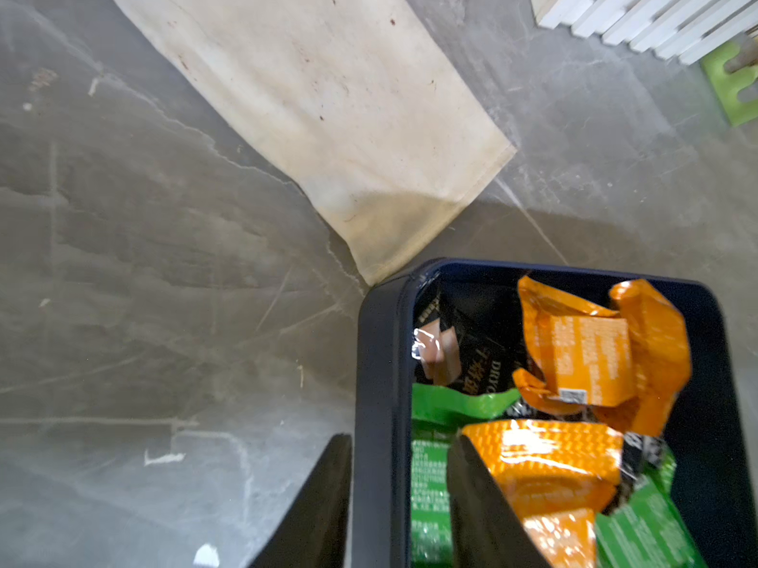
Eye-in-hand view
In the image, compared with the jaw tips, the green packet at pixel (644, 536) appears lower.
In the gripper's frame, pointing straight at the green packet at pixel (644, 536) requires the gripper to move down.
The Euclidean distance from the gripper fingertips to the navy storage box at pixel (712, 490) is 19.2 cm.
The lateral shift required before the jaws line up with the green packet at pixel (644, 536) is 11.2 cm right.
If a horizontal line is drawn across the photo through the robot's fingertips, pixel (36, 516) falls below it.
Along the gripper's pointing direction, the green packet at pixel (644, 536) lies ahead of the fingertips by 1.6 cm.
